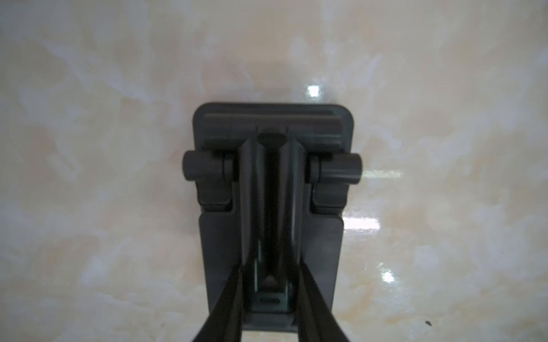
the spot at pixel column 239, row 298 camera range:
6.7 cm
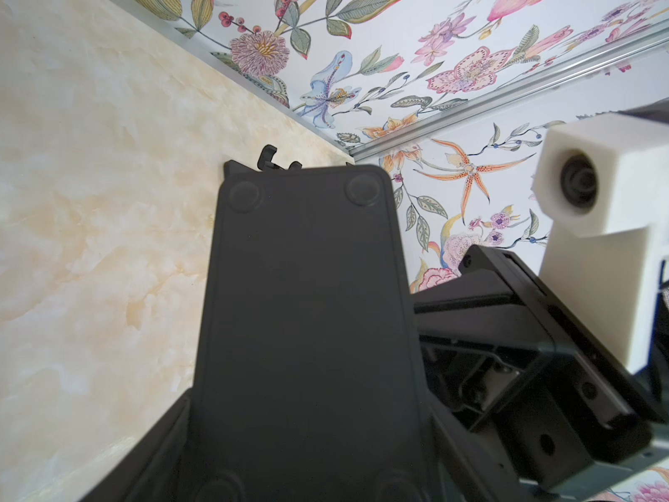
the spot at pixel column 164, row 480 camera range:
6.8 cm
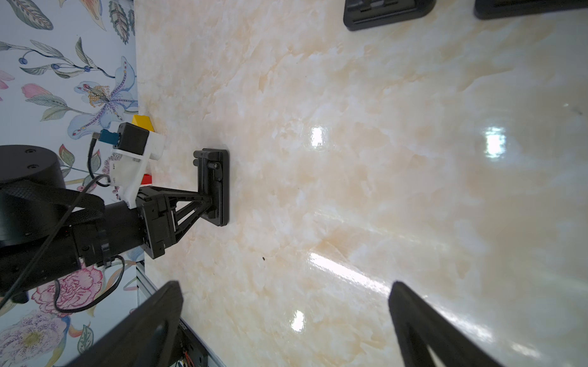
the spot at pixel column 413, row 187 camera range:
17.9 cm
